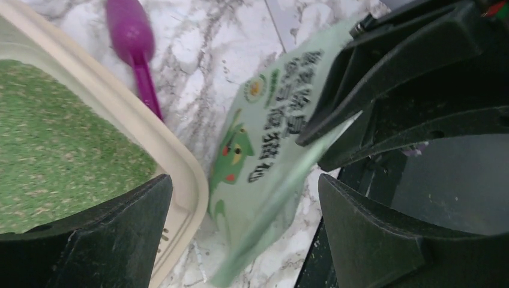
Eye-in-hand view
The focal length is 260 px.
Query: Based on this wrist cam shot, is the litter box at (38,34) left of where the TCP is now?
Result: yep
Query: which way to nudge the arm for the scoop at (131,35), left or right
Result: left
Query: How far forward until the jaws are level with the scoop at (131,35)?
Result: roughly 26.3 cm
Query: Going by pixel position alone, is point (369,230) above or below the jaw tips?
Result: below
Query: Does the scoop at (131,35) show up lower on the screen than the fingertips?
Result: nope
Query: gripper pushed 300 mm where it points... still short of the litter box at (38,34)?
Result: nope
